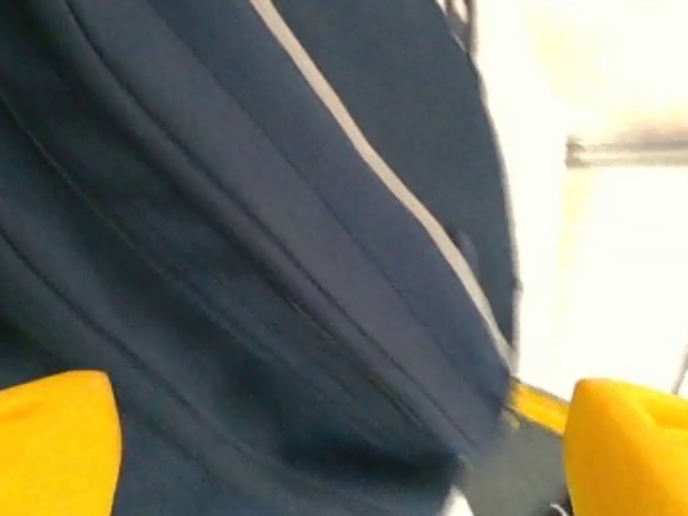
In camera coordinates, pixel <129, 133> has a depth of 14 cm.
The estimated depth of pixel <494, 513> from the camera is 30 cm.
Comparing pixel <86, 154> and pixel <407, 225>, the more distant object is pixel <407, 225>.
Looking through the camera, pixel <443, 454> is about 23 cm away.
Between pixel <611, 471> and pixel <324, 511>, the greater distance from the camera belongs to pixel <324, 511>.
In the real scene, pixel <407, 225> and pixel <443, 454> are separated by 8 cm, point to point.
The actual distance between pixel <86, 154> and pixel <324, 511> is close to 12 cm.
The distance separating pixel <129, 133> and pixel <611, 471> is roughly 10 cm.
